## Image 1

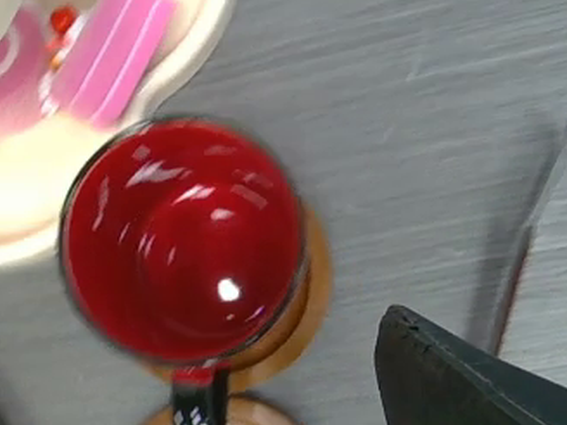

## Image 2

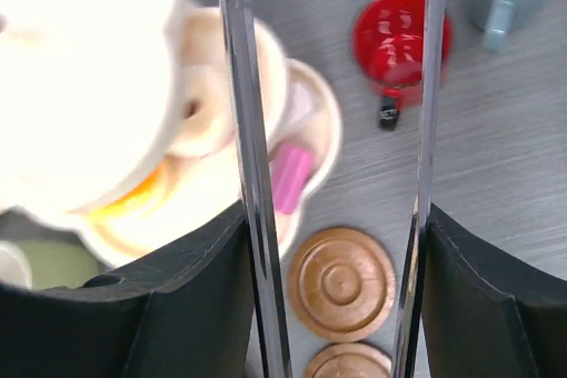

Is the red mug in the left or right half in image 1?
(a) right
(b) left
b

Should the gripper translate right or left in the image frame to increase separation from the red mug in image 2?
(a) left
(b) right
a

